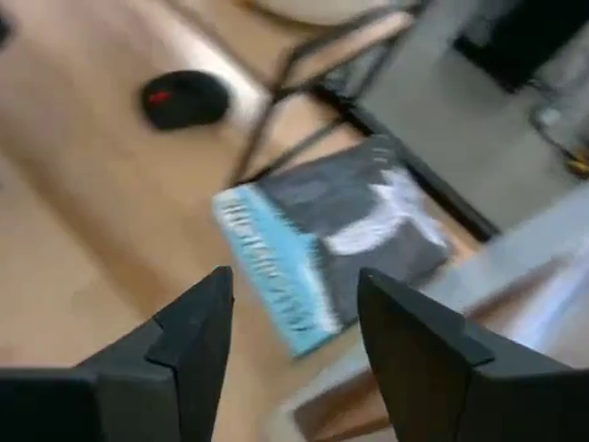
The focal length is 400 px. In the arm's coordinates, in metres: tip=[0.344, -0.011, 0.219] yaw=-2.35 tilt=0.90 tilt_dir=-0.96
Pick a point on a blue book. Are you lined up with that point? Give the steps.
Blue book: pixel (331, 240)
Going straight down, the gripper lands at: (214, 390)
Error right in the image ≈ 0.098 m
Error up in the image ≈ 0.130 m
Image right, in the arm's axes = (cos(yaw), sin(yaw)) = (cos(-2.35), sin(-2.35)) = (-0.703, -0.711)
Image up, in the arm's axes = (-sin(yaw), cos(yaw)) = (0.711, -0.703)
Move = error right * image right + error up * image up = 0.098 * (-0.703, -0.711) + 0.130 * (0.711, -0.703) = (0.024, -0.161) m
Target = tip + move = (0.344, -0.011) + (0.024, -0.161) = (0.368, -0.172) m
Length of the move = sqrt(0.024^2 + (-0.161)^2) = 0.163 m
Lined up (within 0.02 m)? 0.163 >= 0.02, so no
